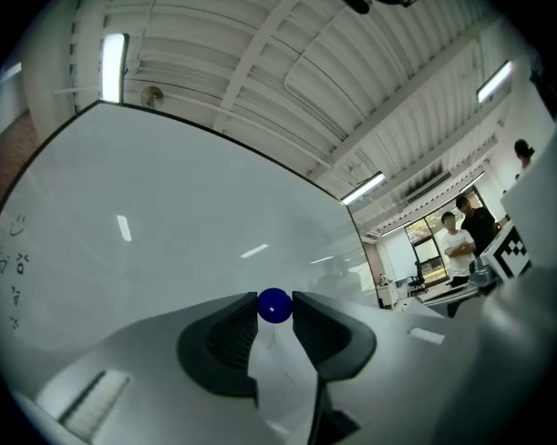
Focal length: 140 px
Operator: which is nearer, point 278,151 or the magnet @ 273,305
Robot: The magnet @ 273,305
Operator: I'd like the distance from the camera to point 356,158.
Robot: ~195.1cm
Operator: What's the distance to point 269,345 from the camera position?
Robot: ~18.3cm
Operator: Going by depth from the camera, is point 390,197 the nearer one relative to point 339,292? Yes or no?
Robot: No
